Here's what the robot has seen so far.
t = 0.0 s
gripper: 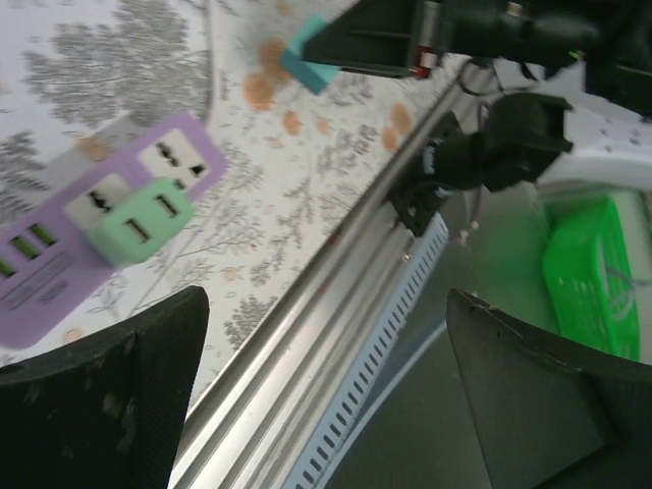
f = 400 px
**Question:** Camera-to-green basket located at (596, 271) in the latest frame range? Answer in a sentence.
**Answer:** I'd estimate 65 cm.

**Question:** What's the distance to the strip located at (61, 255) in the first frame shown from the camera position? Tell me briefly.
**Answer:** Estimated at 20 cm.

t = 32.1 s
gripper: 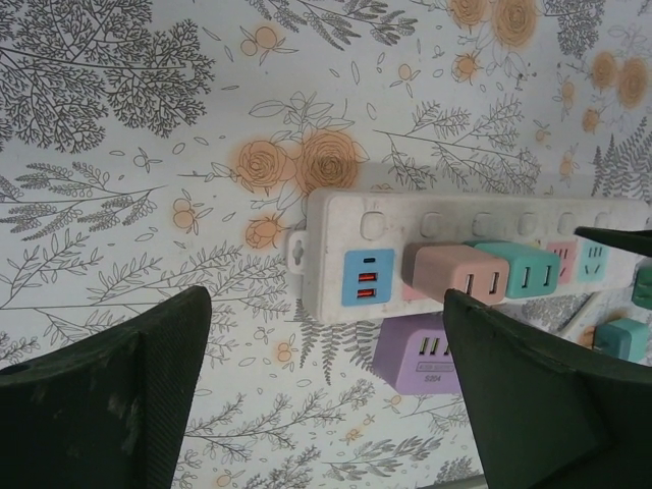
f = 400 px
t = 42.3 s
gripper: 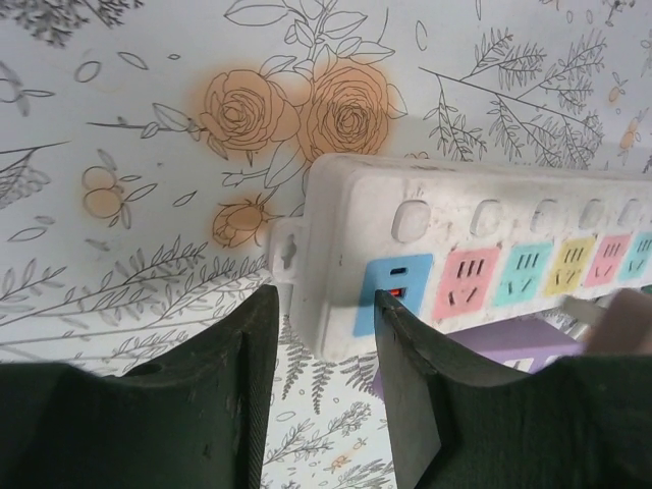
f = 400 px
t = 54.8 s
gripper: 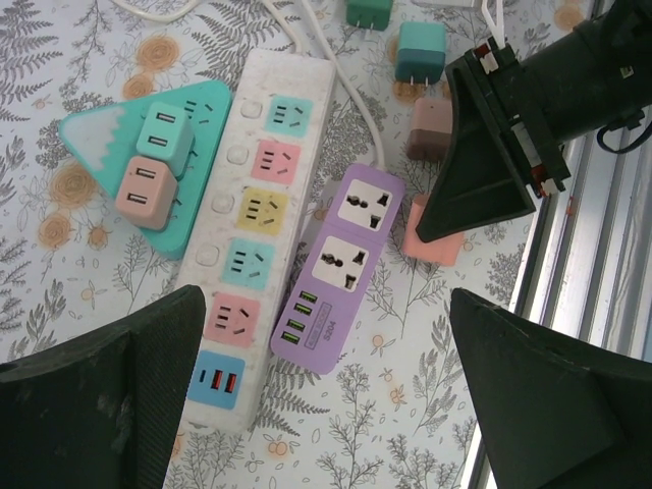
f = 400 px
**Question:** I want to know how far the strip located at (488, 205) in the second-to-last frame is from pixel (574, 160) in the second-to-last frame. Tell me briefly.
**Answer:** About 11 cm.

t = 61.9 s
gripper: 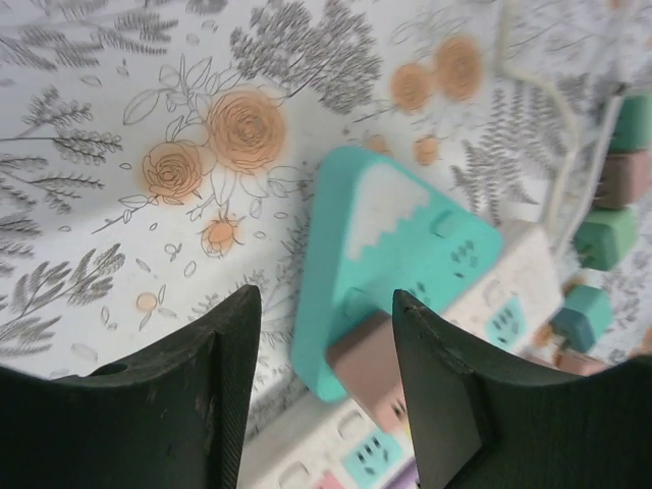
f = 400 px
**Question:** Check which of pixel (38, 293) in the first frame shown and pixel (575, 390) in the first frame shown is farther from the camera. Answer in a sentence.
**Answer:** I'd go with pixel (38, 293) in the first frame shown.

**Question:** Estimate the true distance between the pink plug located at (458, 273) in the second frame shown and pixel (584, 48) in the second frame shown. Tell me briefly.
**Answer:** Straight line: 24 cm.

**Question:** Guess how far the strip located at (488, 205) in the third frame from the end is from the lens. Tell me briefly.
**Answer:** 16 cm or so.

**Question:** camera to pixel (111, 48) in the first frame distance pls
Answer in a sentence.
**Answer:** I'd estimate 25 cm.

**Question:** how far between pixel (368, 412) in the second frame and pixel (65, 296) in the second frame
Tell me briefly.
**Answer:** Best guess: 22 cm.

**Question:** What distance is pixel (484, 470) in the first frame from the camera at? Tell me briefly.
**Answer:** 52 cm or so.

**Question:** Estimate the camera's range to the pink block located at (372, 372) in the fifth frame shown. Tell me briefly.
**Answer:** Close to 18 cm.

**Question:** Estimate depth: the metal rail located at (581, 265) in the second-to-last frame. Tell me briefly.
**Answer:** Depth: 32 cm.

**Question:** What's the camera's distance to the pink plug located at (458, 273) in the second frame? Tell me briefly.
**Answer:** Looks like 20 cm.

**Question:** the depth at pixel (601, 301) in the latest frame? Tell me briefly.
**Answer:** Looks like 34 cm.

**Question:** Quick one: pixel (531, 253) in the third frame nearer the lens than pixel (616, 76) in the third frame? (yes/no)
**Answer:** Yes.

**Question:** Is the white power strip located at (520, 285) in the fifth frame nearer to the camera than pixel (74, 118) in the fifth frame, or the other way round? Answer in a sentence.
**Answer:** That would be pixel (74, 118) in the fifth frame.

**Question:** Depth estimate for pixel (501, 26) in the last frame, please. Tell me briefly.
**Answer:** Estimated at 26 cm.

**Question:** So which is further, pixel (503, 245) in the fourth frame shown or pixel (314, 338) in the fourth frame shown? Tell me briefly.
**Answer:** pixel (503, 245) in the fourth frame shown

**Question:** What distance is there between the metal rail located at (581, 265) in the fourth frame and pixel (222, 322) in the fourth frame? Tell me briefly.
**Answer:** 29 cm

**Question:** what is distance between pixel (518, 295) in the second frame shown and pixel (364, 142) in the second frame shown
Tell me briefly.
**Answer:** Close to 13 cm.

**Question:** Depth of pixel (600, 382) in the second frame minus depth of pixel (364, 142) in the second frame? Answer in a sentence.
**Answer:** That's about -19 cm.

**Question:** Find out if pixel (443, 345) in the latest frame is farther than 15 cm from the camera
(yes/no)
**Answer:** No.

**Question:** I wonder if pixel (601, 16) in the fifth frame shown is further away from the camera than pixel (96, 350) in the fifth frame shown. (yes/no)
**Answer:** Yes.

